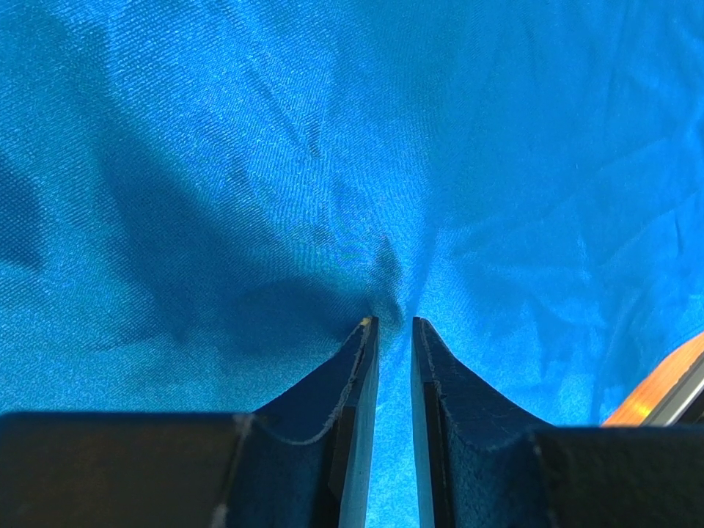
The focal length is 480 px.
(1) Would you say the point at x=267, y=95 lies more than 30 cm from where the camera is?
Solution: no
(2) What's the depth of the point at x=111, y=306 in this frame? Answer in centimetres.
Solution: 11.1 cm
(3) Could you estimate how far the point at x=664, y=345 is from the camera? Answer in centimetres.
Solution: 26.9 cm
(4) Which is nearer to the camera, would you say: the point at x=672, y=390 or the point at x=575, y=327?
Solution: the point at x=575, y=327
